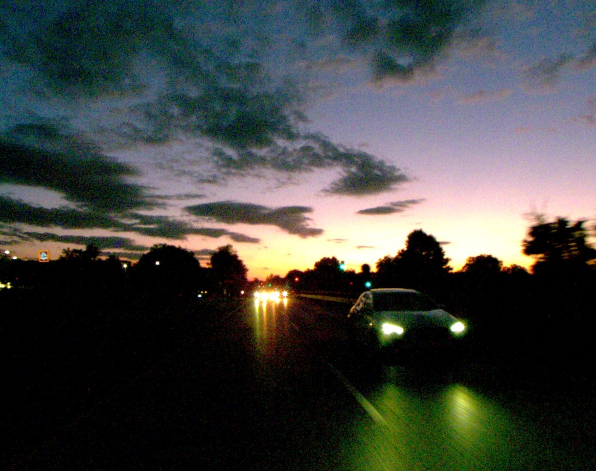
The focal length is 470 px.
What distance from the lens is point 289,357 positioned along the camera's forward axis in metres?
10.8

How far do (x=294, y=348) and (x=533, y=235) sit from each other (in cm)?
3004

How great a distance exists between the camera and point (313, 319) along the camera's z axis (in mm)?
22805

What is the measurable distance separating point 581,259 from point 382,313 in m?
30.4

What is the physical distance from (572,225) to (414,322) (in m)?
27.9

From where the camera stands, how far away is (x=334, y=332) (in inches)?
643

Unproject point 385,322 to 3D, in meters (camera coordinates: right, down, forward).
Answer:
(2.19, 2.14, 11.01)

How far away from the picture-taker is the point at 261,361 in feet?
33.9

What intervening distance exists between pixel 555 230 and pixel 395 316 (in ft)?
92.0

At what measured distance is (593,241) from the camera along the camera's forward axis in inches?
1317

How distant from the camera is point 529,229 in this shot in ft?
117

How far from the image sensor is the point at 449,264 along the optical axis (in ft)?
267

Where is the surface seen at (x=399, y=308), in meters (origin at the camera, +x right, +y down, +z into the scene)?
(2.98, 2.13, 13.14)

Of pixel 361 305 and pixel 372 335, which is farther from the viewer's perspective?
pixel 361 305

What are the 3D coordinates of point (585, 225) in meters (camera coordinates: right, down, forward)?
(19.95, -0.38, 33.68)

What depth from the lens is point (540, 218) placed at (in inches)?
1363

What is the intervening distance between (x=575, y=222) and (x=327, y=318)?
21479 mm

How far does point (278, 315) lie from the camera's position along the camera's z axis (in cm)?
2717

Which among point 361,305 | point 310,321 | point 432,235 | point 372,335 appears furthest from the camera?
point 432,235

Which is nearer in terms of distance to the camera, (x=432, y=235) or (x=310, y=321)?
(x=310, y=321)

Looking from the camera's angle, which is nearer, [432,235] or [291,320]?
[291,320]

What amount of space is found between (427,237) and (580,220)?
4731 cm

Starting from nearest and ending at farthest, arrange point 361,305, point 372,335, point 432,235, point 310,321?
point 372,335 < point 361,305 < point 310,321 < point 432,235
